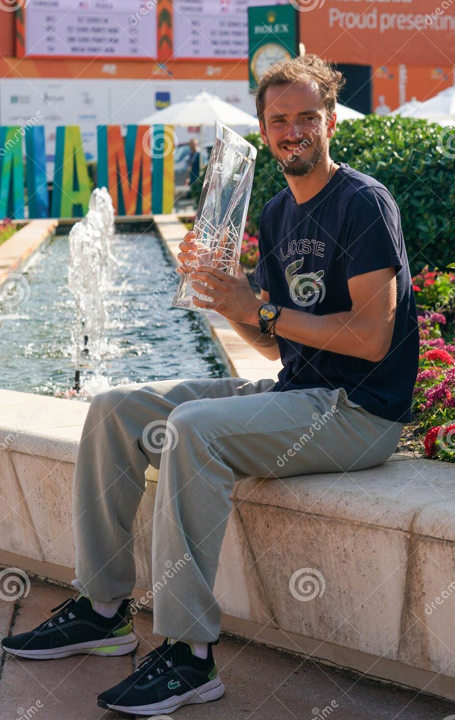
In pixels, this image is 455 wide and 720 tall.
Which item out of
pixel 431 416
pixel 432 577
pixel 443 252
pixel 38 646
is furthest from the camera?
pixel 443 252

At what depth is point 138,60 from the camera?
69.6ft

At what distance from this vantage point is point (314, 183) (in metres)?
2.73

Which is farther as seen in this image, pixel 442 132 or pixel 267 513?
pixel 442 132

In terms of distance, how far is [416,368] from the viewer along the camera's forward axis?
2.65m

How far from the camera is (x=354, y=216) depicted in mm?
2537

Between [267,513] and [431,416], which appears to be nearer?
[267,513]

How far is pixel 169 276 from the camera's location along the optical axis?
29.6 feet

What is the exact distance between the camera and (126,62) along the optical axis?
21.1 metres

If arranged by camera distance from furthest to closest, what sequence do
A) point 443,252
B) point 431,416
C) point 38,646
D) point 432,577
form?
point 443,252, point 431,416, point 38,646, point 432,577

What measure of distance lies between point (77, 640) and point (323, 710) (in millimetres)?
729

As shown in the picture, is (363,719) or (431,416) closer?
(363,719)

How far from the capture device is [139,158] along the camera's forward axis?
53.1ft

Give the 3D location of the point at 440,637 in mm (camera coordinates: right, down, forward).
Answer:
(507, 662, 2258)

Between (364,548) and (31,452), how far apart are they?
1194mm

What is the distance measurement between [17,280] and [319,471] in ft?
22.3

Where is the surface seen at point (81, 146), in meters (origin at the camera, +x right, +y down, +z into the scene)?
(-2.49, -3.64, 16.34)

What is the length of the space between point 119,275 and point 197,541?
24.3 feet

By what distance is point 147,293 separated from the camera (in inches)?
317

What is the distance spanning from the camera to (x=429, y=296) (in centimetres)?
551

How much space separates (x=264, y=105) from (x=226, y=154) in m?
0.35

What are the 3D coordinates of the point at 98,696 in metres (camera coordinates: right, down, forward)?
(-0.32, 0.84, 2.36)

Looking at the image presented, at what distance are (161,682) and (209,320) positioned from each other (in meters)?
3.87
